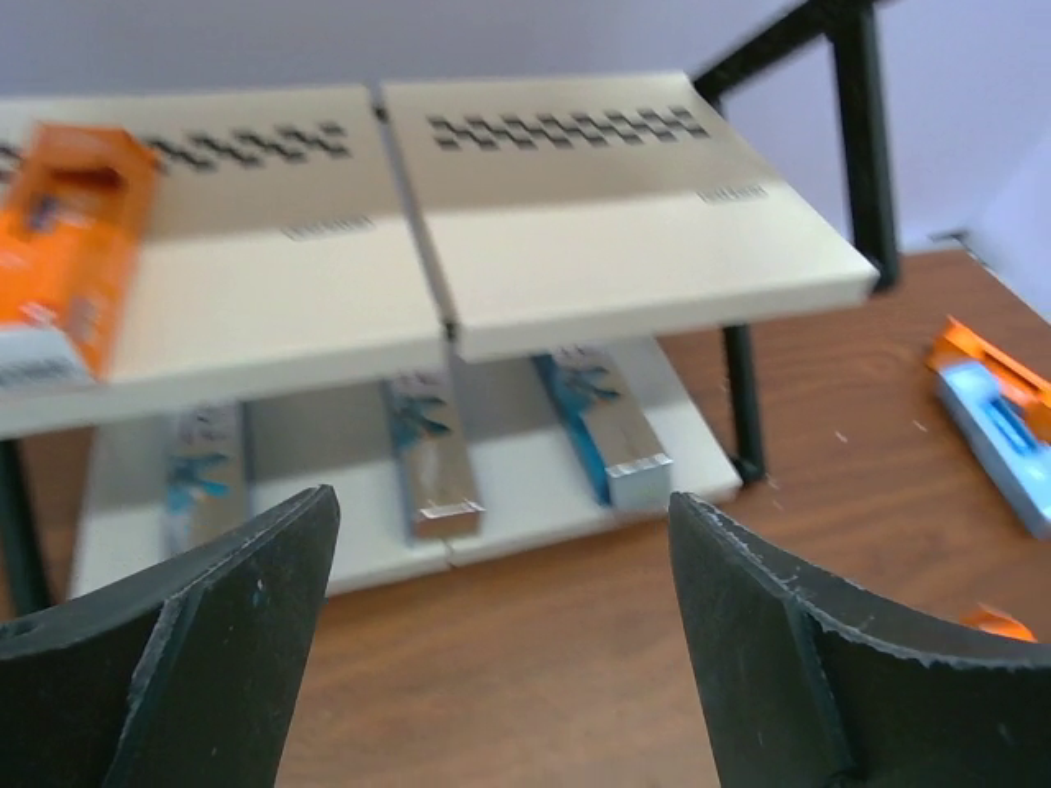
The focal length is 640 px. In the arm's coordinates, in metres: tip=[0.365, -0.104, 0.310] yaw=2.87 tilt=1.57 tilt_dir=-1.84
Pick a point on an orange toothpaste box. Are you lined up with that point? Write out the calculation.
Orange toothpaste box: at (74, 214)
Spot straight below the gripper: (488, 621)
Error right in the image ≈ -0.186 m
Error up in the image ≈ 0.160 m
Image right, in the arm's axes = (cos(yaw), sin(yaw)) = (cos(2.87), sin(2.87)) = (-0.963, 0.268)
Image up, in the arm's axes = (-sin(yaw), cos(yaw)) = (-0.268, -0.963)
Move = error right · image right + error up · image up = -0.186 · (-0.963, 0.268) + 0.160 · (-0.268, -0.963) = (0.136, -0.204) m
New position = tip + move = (0.365, -0.104) + (0.136, -0.204) = (0.501, -0.308) m
Length of the move = √(0.136² + (-0.204)²) = 0.245 m
Lined up (within 0.02 m)? 0.245 ≥ 0.02, so no
